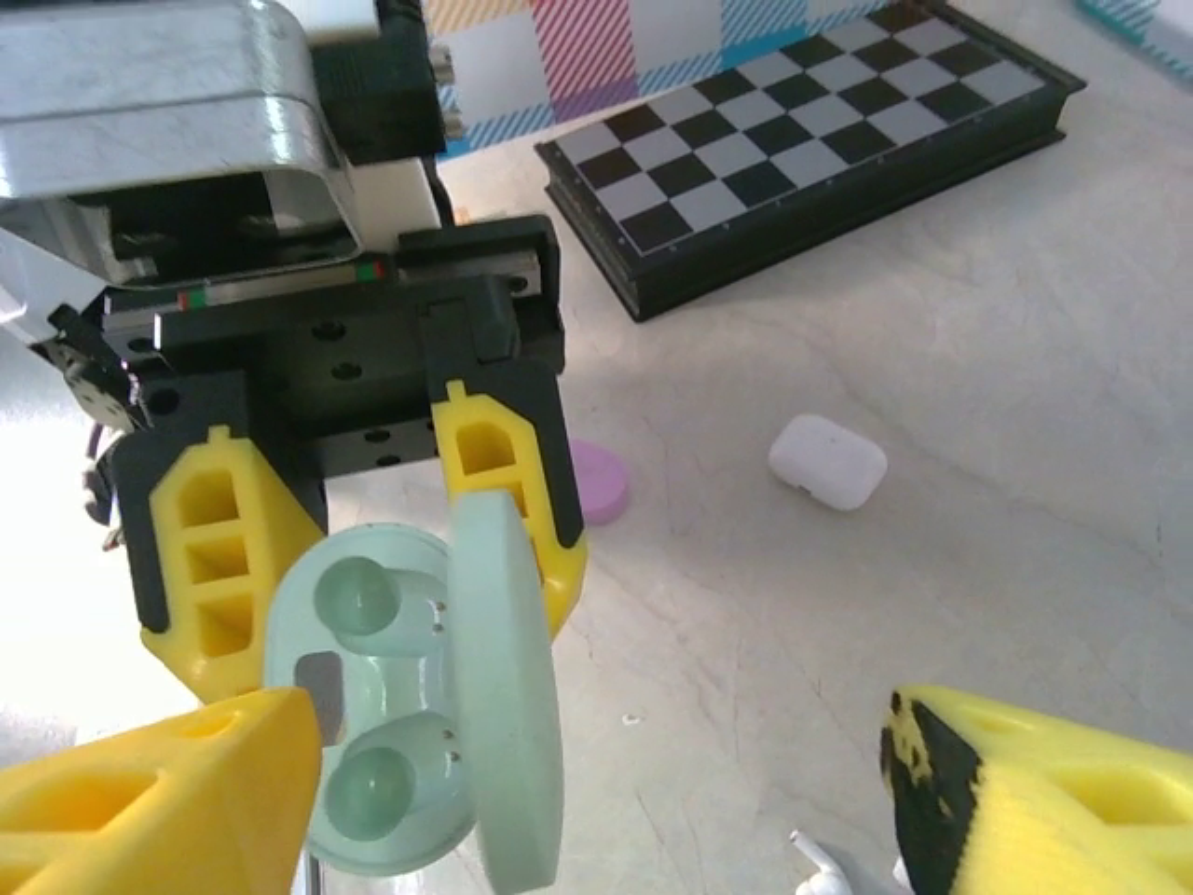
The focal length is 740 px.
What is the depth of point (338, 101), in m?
0.12
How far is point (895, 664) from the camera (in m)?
0.35
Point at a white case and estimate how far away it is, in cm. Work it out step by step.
Position in the image: (828, 461)
Edge pixels: (780, 436), (875, 487)
Span in the image = sqrt((875 - 780)^2 + (487 - 436)^2) = 108 px
Physical span: about 5.8 cm
Depth = focal length * physical span / span in the image = 740 * 5.8 / 108 = 39.7 cm
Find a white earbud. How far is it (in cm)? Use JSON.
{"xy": [821, 864], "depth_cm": 31.1}
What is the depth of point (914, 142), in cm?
50.3
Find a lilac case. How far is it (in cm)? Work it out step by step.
Position in the image: (599, 485)
Edge pixels: (596, 444), (610, 521)
Span in the image = sqrt((610 - 596)^2 + (521 - 444)^2) = 78 px
Physical span: about 4.6 cm
Depth = focal length * physical span / span in the image = 740 * 4.6 / 78 = 43.6 cm
